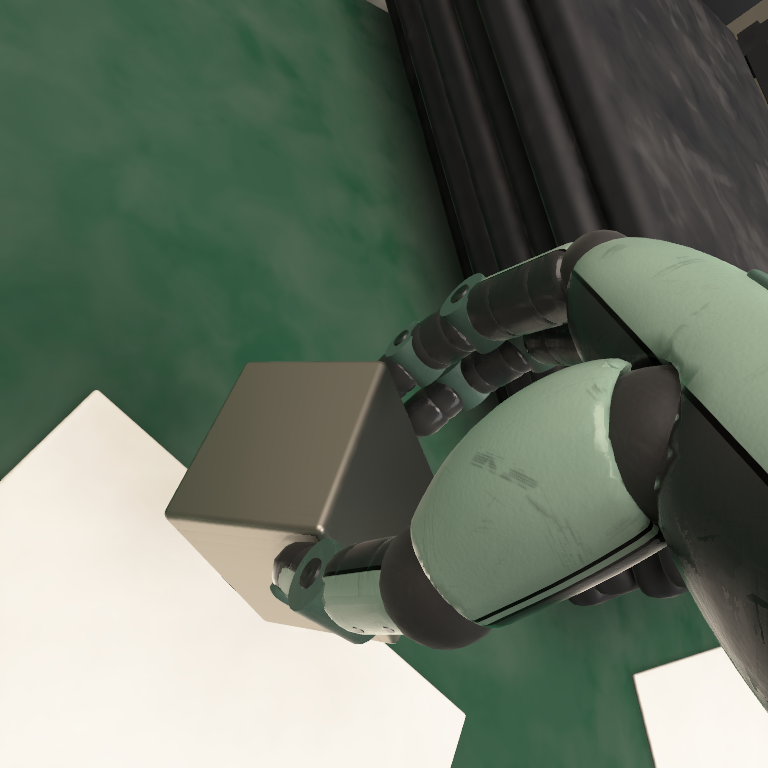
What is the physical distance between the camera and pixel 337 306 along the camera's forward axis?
0.357m

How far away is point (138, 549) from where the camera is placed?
9.46 inches

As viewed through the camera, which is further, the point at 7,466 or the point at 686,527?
the point at 7,466

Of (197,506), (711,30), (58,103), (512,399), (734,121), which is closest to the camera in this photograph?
(512,399)

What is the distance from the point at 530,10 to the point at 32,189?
26.2 centimetres

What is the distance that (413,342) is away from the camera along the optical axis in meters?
0.161

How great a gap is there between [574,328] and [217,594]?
7.78 inches

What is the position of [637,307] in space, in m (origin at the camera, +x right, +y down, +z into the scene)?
(0.033, -0.010, 0.088)

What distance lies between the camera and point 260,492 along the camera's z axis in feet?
0.474

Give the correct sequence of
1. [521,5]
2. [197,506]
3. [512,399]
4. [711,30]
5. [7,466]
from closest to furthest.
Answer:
[512,399] → [197,506] → [7,466] → [521,5] → [711,30]

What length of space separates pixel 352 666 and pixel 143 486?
11.5cm

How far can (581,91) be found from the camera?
0.326 m

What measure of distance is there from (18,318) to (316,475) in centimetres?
16.1

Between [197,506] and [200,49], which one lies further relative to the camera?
[200,49]

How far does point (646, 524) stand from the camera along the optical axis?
0.248 feet

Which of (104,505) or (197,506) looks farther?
(104,505)

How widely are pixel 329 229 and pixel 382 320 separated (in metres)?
0.058

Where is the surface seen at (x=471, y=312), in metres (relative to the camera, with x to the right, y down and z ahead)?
(0.019, -0.015, 0.145)

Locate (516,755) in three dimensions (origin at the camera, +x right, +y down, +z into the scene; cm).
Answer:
(6.5, 18.1, 32.9)

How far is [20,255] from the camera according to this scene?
25.3 centimetres

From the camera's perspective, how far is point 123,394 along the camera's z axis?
26.0cm

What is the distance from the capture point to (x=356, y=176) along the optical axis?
1.337 feet

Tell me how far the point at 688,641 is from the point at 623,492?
471 mm
